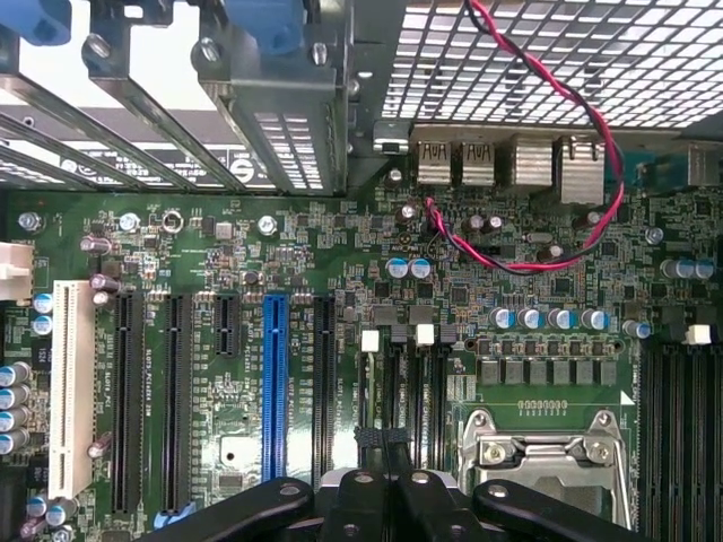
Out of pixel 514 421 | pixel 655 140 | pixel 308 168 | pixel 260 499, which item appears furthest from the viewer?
pixel 514 421

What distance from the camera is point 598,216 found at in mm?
185

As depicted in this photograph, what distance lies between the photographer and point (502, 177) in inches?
7.08

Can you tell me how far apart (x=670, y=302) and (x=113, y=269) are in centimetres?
24.5

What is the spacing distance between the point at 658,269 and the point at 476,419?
0.348ft

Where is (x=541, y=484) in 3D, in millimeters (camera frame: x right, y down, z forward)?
(78, 90, 191)

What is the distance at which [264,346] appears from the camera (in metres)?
0.183

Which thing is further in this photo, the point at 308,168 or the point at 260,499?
the point at 308,168

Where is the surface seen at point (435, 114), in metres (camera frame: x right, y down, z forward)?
(0.026, -0.056, 0.153)

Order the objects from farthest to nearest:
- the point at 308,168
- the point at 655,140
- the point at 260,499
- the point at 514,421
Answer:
the point at 514,421 → the point at 655,140 → the point at 308,168 → the point at 260,499

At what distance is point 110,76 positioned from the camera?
8.4cm

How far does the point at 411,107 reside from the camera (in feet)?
0.477

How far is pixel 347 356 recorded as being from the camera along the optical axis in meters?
0.191

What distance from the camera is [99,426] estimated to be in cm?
18.7

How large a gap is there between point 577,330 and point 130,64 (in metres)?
0.190

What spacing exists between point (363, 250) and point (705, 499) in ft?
0.613

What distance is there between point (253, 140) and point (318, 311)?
8.6 centimetres

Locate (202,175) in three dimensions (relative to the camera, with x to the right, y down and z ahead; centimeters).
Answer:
(-5.8, -3.7, 16.2)

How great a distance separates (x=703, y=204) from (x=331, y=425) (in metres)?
0.193

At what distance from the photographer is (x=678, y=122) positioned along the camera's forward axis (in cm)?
15.5

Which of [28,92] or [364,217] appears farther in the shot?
[364,217]

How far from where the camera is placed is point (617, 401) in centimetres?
19.6

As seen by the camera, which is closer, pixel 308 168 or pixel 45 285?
pixel 308 168
